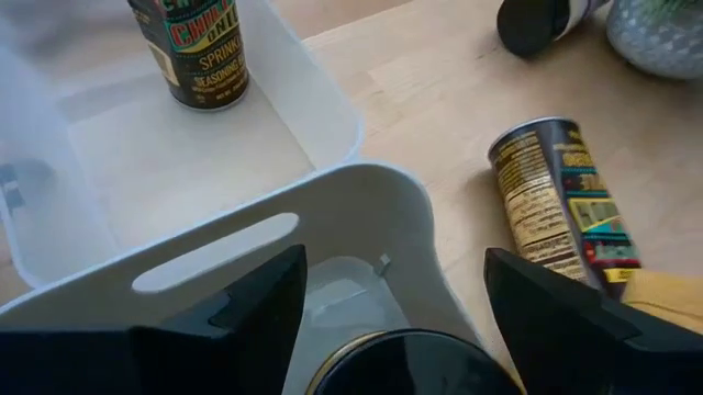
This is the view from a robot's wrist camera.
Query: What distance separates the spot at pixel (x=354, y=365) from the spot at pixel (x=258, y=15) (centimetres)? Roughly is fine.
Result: About 26 centimetres
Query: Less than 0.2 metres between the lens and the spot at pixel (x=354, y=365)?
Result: Yes
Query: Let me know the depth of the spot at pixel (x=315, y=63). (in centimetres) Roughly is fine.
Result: About 24 centimetres
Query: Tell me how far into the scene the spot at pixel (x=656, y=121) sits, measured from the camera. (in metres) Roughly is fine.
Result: About 0.26 metres
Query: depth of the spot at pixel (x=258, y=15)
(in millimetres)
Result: About 259 millimetres
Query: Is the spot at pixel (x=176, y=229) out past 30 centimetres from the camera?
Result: No
